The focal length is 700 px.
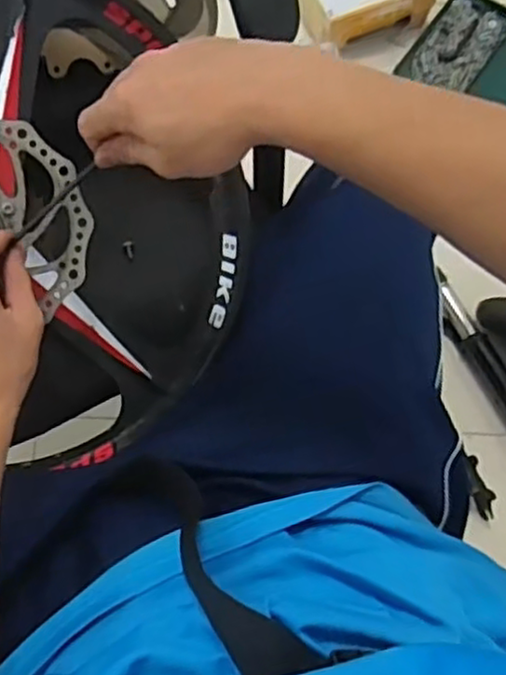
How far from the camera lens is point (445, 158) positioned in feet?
1.119

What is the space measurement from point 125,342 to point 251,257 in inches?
4.91

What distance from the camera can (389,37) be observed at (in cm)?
131.0

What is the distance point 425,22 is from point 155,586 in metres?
1.192

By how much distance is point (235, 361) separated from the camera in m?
0.580

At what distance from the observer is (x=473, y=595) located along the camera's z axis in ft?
1.426

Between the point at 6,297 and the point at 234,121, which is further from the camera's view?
the point at 6,297

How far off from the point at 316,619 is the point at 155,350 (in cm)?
29.2

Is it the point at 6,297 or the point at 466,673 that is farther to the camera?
the point at 6,297

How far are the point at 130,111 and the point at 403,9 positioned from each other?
0.997 meters

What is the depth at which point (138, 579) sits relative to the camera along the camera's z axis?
0.397 m

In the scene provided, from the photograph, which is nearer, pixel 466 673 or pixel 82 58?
pixel 466 673

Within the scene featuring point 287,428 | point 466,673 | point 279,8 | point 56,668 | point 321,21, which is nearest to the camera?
point 466,673

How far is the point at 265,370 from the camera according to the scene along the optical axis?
0.578 meters

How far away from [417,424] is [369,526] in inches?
4.71

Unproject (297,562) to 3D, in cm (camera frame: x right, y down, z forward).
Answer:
(2.5, 12.7, 39.2)

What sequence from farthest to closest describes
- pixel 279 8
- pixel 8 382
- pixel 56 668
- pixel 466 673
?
pixel 279 8
pixel 8 382
pixel 56 668
pixel 466 673

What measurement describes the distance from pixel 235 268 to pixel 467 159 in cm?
27.3

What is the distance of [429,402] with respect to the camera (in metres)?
0.549

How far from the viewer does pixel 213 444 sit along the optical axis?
0.574 m

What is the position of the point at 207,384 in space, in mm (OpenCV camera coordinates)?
(-39, 40, 579)

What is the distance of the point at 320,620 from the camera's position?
35.5 cm

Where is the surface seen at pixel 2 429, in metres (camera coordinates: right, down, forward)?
(-0.151, 0.055, 0.405)
